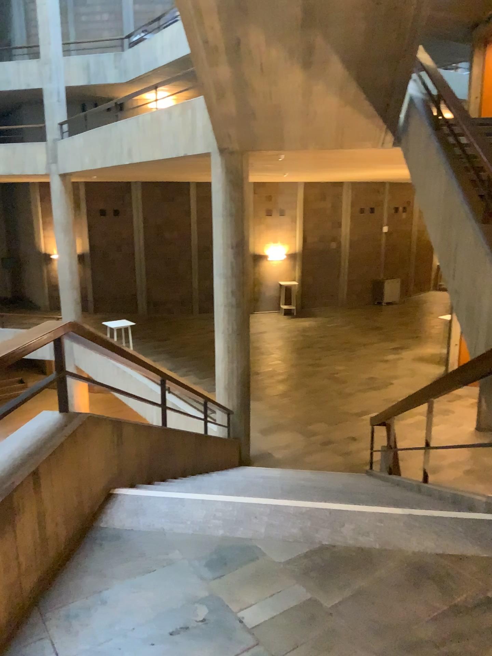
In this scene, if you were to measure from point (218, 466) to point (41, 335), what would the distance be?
2.74m

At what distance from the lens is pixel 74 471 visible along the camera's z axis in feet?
7.95

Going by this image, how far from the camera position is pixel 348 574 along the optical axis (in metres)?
2.22

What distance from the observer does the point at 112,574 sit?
87.0 inches

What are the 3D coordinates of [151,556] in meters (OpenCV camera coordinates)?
(-0.40, 1.01, 2.33)

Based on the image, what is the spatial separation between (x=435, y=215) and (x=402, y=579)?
2962mm

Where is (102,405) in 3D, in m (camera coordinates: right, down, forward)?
(-0.84, 0.49, 3.19)

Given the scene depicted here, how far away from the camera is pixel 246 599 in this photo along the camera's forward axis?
6.80 ft

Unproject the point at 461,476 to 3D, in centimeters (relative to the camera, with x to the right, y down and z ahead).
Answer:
(132, 95, 333)

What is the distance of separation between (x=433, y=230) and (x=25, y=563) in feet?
12.0

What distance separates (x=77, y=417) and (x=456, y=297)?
10.3ft

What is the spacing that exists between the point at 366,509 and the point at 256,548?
2.08 feet

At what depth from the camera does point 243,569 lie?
2.25 metres

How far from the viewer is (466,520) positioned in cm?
260

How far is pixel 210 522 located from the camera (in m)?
2.57

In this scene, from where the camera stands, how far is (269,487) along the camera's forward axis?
3699 mm

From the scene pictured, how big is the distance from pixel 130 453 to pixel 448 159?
3.38m

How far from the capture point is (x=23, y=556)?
197 centimetres
